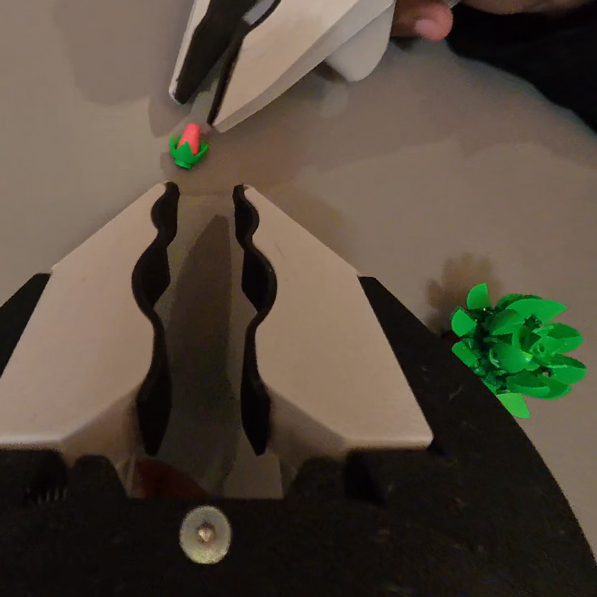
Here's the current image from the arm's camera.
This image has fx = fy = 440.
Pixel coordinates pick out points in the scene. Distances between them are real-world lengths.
1. Distance, the spot at pixel column 367, row 451 to the spot at pixel column 351, row 464?
Roughly 0.3 cm.
2. From the camera's point of view, which is nearer: the spot at pixel column 367, row 451 or the spot at pixel column 574, row 202?
The spot at pixel column 367, row 451 is in front.
3. What's the depth of the spot at pixel column 555, row 396 in this frame?
Somewhere near 17.4 cm.
4. From the spot at pixel column 85, row 367, how far is the spot at pixel column 62, row 470?
About 1.6 cm, straight-line.
5. How far is it from the spot at pixel column 482, row 474 over to the spot at pixel column 555, row 396?
Approximately 12.0 cm.
6. Give the depth of the spot at pixel column 85, row 367 relative to the camera.
Its depth is about 7.1 cm.
7. What's the distance to the spot at pixel column 351, row 464 from the camera position?
Depth: 7.0 cm.
8. Please tell me the depth of the spot at pixel column 62, row 470 as seen from the camera.
It's 6.1 cm away.
